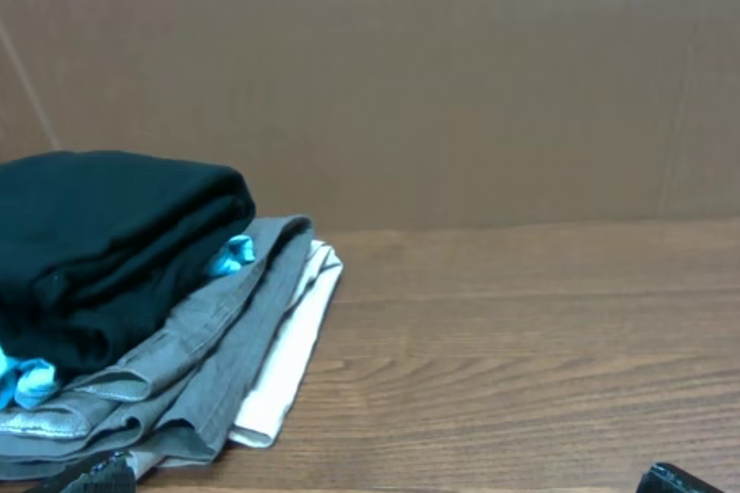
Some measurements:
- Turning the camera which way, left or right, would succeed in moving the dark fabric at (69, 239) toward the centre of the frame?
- left
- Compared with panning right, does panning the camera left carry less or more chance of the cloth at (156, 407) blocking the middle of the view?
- more
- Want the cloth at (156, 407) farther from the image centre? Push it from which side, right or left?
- right
